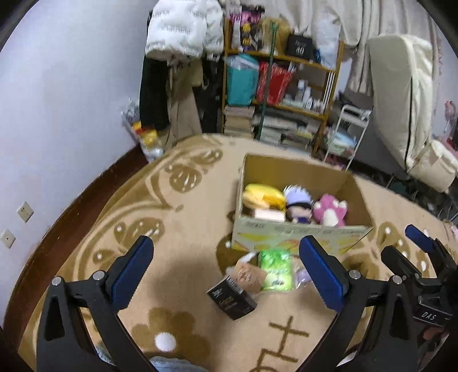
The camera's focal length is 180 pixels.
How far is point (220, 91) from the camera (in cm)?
107.6
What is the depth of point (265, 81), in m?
0.902
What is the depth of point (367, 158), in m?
1.217
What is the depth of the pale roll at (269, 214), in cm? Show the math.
True size ≈ 5.3 cm
Endpoints: (252, 212), (285, 217)
Size in pixels = √((285 − 252)² + (217 − 212)²) = 33 px
Depth = focal length × true size / size in pixels = 180 × 5.3 / 33 = 28.9 cm
